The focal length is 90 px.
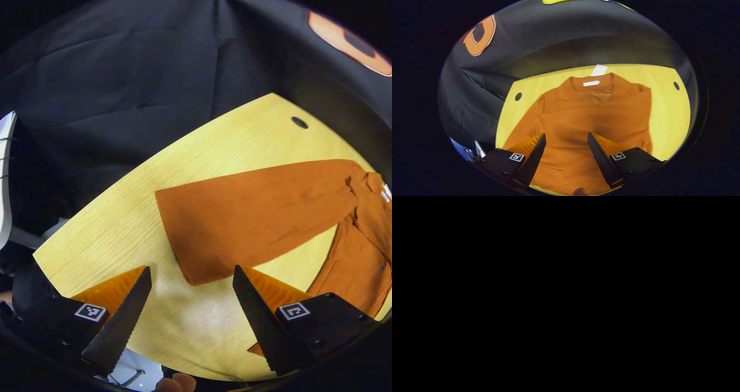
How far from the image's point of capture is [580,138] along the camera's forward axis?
217 millimetres

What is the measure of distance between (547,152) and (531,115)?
173 mm

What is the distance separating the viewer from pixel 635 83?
0.816 feet

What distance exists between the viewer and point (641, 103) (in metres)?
0.199

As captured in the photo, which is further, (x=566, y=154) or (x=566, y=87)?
(x=566, y=87)

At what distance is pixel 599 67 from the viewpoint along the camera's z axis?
348 mm

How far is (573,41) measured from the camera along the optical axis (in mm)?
225

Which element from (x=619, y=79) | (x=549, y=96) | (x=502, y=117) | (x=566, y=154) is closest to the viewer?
(x=566, y=154)

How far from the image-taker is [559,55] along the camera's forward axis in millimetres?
300

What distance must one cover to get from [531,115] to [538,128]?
73mm

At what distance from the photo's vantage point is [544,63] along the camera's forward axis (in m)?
0.351

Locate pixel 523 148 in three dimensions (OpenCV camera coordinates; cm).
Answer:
(-5.6, 7.1, 8.7)

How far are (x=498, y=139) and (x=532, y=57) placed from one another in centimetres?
57.9

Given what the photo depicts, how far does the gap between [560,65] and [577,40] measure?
168mm

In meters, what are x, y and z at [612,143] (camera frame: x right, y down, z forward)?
(0.065, 0.070, 0.098)

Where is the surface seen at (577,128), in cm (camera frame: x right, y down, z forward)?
(3.0, 9.1, 23.7)

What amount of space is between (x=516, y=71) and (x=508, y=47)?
0.599 ft

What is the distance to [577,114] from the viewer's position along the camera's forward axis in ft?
0.867

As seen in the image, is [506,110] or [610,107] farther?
[506,110]

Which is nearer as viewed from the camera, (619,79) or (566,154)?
(566,154)

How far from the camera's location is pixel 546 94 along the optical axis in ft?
1.157

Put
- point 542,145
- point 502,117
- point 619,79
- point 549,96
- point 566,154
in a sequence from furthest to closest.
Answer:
point 502,117 → point 549,96 → point 619,79 → point 566,154 → point 542,145

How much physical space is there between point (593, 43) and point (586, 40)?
0.101 ft
